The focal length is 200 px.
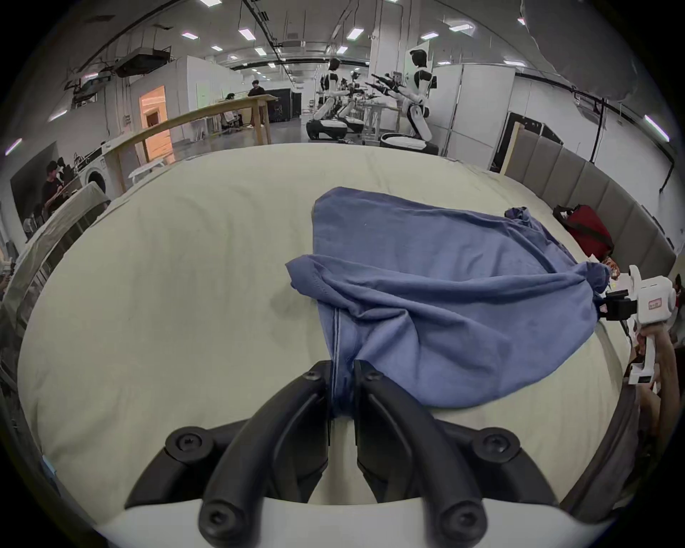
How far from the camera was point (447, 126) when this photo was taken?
94.70 inches

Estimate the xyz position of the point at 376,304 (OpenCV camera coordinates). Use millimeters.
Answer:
(29, 26, 170)

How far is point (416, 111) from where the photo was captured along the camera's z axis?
1.75 meters

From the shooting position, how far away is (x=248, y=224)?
26.5 cm

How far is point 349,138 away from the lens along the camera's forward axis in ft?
10.63

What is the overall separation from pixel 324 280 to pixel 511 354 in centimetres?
19.6

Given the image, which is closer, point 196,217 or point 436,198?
point 196,217

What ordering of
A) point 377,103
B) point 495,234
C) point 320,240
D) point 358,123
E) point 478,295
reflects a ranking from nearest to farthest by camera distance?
point 478,295 < point 320,240 < point 495,234 < point 377,103 < point 358,123

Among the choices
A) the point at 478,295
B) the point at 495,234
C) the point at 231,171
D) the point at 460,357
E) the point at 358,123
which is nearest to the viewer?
the point at 460,357

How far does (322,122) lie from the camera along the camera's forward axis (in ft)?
9.01

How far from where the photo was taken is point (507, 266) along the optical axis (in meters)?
0.24

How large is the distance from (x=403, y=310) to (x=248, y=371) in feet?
0.44

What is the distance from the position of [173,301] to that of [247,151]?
73.4cm

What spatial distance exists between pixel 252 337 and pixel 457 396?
170 mm

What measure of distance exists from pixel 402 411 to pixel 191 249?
11.39 inches

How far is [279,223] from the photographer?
269mm

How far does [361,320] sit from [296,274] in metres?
0.07

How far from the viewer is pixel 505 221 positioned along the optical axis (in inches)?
13.10

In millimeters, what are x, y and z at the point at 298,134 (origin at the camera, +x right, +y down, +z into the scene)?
(-971, -3101, 3724)

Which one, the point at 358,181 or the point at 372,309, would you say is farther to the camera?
the point at 358,181

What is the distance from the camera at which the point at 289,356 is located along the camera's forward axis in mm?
145

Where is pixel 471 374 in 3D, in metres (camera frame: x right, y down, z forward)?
(0.105, 0.082, 0.131)

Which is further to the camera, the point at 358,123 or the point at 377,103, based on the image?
the point at 358,123
